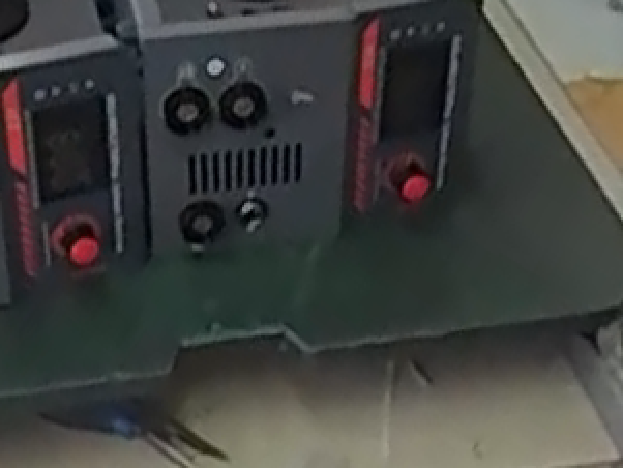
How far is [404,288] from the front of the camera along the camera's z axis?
0.941 meters

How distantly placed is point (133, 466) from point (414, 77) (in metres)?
0.316

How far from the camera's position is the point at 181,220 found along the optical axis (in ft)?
3.063

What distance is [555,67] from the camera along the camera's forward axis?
113.0 centimetres

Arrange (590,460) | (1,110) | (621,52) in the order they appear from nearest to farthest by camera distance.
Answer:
(1,110) → (590,460) → (621,52)

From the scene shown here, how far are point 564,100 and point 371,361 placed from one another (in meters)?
0.278

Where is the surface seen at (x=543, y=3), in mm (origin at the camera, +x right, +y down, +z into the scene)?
(208, -208, 1280)

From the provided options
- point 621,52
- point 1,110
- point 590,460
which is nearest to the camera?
point 1,110

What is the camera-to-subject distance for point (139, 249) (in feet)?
3.078

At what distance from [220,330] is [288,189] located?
106 millimetres

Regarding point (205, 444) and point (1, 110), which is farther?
point (205, 444)

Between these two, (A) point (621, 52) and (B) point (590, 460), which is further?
(A) point (621, 52)

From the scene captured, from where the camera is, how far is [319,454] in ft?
3.060

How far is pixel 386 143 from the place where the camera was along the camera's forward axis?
3.095 ft

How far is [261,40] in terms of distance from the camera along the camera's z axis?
2.860 feet

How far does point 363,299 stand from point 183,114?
0.177 meters

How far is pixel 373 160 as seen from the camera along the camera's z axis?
0.946 meters

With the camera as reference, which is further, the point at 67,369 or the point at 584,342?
the point at 584,342

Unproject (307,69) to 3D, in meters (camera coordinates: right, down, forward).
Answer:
(-0.003, -0.103, 0.882)

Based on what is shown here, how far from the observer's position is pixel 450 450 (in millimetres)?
957

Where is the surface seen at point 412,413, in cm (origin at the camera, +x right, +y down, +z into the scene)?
(7.0, 12.4, 98.3)

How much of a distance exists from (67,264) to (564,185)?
0.389 meters

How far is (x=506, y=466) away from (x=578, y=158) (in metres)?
0.259
